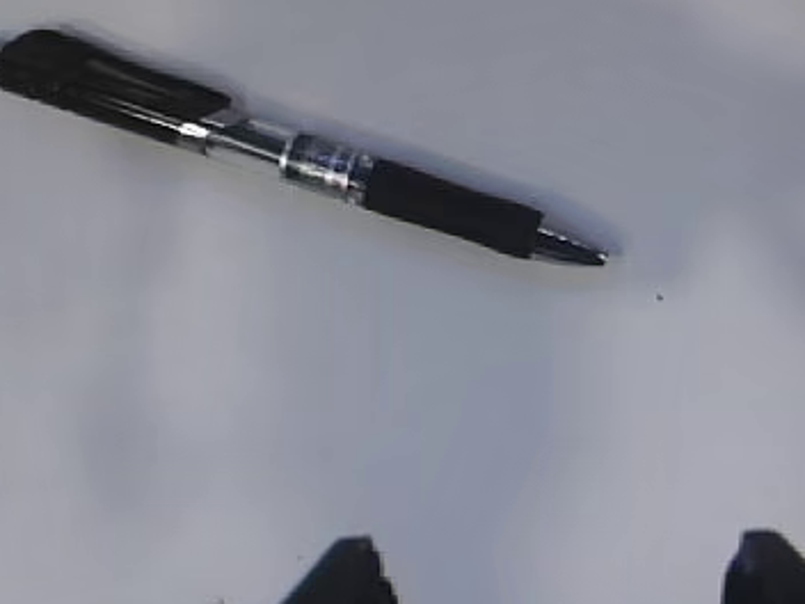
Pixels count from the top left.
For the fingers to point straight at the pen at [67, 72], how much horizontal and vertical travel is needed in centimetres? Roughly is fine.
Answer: left 10, up 2
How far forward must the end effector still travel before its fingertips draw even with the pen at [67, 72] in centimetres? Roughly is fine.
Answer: 15
